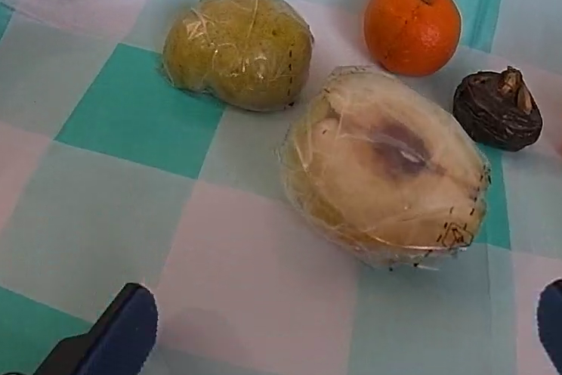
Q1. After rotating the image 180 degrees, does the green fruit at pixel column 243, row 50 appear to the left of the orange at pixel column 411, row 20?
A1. no

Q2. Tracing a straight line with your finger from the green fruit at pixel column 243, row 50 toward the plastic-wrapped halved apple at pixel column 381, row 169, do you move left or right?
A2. right

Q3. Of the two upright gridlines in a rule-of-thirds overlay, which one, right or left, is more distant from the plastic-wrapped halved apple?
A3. left

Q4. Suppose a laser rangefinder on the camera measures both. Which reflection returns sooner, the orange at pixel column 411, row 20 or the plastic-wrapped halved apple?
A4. the plastic-wrapped halved apple

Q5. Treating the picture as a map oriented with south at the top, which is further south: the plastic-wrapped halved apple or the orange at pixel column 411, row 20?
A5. the orange

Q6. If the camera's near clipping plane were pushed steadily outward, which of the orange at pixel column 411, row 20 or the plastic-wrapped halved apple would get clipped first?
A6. the plastic-wrapped halved apple

